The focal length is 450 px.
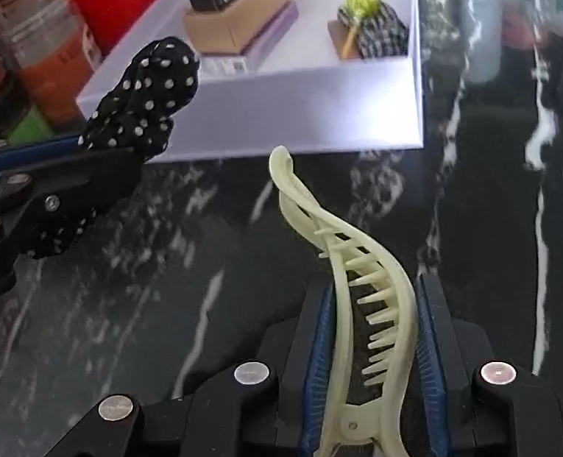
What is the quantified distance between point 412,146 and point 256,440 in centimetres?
21.0

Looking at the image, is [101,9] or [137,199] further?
[101,9]

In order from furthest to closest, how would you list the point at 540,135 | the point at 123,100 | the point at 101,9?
the point at 101,9, the point at 540,135, the point at 123,100

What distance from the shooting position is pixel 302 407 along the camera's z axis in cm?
7.8

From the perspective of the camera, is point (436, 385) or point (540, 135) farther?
point (540, 135)

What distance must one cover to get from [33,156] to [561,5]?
397 mm

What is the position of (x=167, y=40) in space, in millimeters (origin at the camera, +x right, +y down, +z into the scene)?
(-46, -70, 160)

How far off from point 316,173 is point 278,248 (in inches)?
2.08

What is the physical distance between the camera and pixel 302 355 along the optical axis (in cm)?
8.9

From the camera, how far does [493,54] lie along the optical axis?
281 millimetres

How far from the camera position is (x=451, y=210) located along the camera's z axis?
217mm

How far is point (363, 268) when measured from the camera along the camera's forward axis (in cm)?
11.9

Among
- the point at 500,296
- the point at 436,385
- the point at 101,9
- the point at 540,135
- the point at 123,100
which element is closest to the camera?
the point at 436,385

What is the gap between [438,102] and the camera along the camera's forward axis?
0.266m

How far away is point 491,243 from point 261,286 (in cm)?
11.4

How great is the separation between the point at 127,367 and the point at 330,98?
0.179 m

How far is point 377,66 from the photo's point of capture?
21.3cm

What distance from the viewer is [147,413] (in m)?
0.080

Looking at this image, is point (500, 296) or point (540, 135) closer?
point (500, 296)

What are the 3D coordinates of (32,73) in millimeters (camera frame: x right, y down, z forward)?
(-211, -115, 318)

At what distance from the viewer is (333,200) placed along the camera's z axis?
24.4cm

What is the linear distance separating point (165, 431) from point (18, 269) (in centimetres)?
27.2

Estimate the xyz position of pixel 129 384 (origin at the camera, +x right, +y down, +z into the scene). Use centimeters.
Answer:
(-7.9, 7.9, 21.2)
